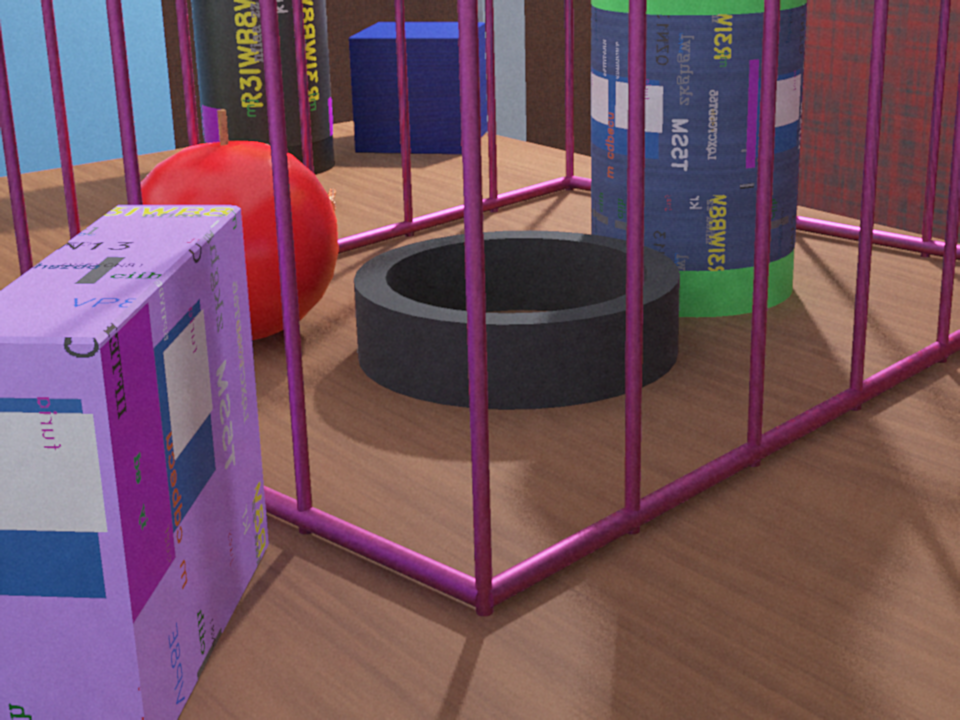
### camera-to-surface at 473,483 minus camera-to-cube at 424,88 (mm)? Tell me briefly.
That's about -408 mm.

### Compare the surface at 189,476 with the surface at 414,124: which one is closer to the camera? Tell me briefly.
The surface at 189,476, it seems.

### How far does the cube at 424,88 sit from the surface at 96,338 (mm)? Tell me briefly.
Straight line: 487 mm.

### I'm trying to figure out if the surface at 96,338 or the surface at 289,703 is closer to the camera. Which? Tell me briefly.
The surface at 96,338, it seems.

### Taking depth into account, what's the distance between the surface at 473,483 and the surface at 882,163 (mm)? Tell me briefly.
I'd say 572 mm.

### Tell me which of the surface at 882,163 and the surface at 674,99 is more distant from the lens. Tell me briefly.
The surface at 882,163 lies farther out.

